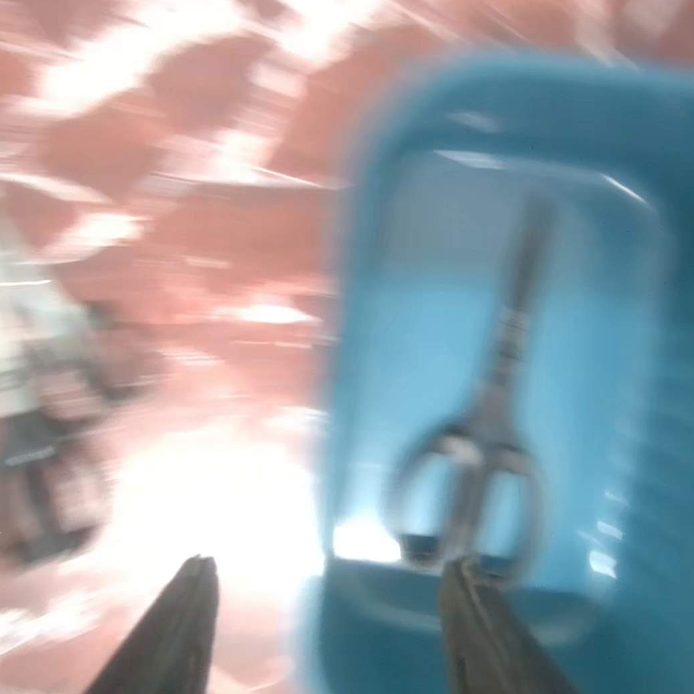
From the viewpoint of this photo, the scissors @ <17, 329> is 231 millimeters away.
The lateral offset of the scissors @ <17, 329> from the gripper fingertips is 160 millimeters left.
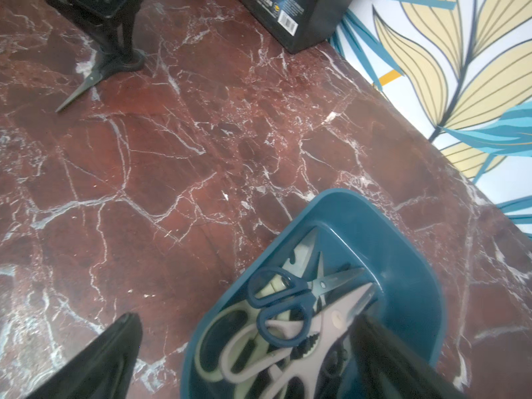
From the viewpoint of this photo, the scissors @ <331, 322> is 226 millimeters away.
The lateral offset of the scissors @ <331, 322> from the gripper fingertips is 86 millimeters right.
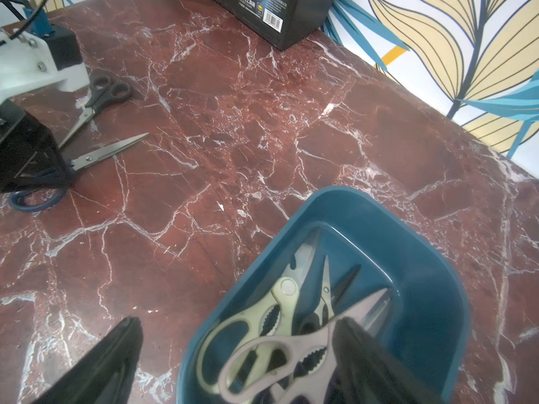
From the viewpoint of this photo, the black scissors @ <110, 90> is 336 millimeters away.
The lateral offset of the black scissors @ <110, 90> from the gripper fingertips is 189 millimeters left.
